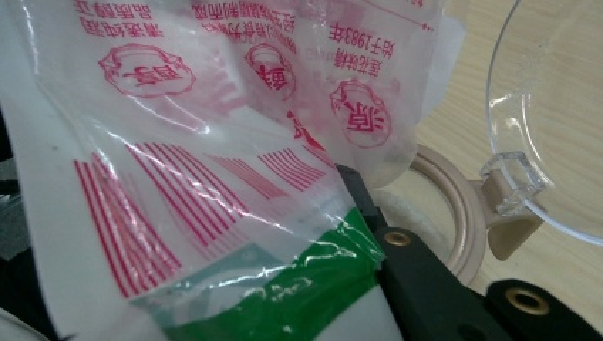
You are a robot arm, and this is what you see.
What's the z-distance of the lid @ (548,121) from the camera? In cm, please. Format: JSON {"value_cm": 24.0}
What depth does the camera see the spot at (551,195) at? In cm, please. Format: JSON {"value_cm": 20.8}
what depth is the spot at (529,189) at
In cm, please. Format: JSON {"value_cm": 10.7}
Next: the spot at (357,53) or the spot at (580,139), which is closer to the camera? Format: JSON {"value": "spot at (357,53)"}
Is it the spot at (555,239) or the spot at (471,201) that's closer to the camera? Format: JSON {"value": "spot at (471,201)"}
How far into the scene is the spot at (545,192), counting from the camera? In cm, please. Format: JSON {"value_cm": 21.0}
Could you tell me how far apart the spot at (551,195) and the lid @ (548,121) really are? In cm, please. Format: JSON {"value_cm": 6.8}
